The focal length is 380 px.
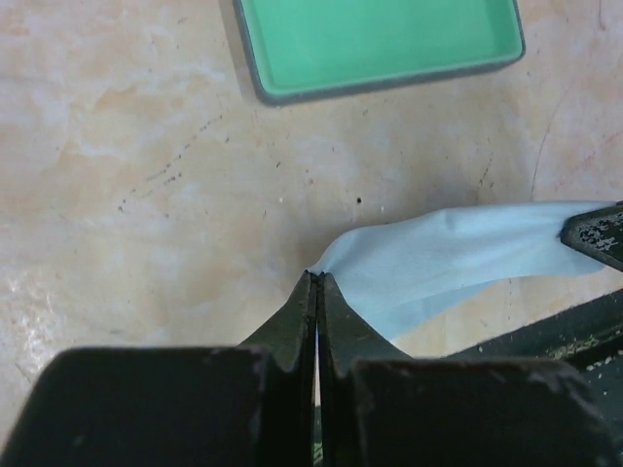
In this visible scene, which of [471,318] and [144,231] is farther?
[471,318]

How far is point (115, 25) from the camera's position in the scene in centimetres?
18.0

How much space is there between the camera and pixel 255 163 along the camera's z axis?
19.7cm

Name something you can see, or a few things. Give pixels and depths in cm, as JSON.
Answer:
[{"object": "thin light blue wiping cloth", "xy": [438, 258], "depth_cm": 16.3}]

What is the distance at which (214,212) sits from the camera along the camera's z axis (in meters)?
0.192

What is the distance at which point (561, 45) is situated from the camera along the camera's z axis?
249mm

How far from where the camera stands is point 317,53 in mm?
205

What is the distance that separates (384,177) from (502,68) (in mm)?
109

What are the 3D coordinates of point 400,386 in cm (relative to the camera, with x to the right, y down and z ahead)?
(0.7, 1.3, 3.2)

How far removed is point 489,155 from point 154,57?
19.6cm

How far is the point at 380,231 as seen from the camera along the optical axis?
15.8 centimetres

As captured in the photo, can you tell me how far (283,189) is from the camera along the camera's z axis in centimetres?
20.1

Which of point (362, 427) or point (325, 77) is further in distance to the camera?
point (325, 77)

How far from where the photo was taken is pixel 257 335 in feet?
0.293

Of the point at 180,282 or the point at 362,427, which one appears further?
the point at 180,282

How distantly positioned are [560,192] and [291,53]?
19.3 centimetres

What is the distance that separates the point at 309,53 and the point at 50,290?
0.568 ft

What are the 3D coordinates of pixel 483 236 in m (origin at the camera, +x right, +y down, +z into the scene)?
(0.072, 0.001, 0.163)
